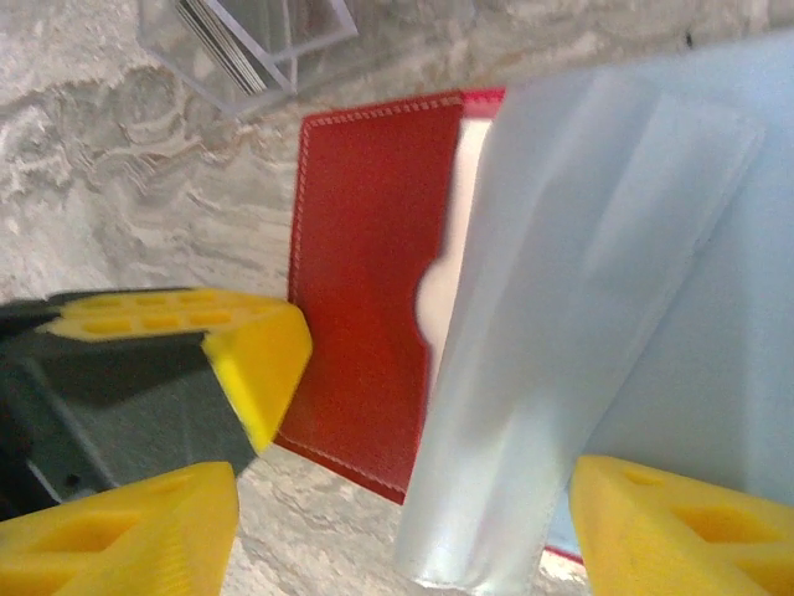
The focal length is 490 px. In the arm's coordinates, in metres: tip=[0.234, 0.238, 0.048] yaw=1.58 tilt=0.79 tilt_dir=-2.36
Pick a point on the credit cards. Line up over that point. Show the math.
Credit cards: pixel (223, 45)
Where the gripper would land: (439, 467)
Gap right in the picture ≈ -0.056 m
Gap up in the picture ≈ 0.111 m
Picture right, in the arm's axes = (cos(yaw), sin(yaw)) = (cos(1.58), sin(1.58)) = (-0.009, 1.000)
Picture up, in the arm's axes = (-sin(yaw), cos(yaw)) = (-1.000, -0.009)
Move = gap right × picture right + gap up × picture up = -0.056 × (-0.009, 1.000) + 0.111 × (-1.000, -0.009) = (-0.110, -0.057) m
Goal = tip + move = (0.234, 0.238) + (-0.110, -0.057) = (0.124, 0.181) m
Distance to move = √((-0.110)² + (-0.057)²) = 0.124 m
Lined up already (within 0.02 m)? 0.124 ≥ 0.02, so no
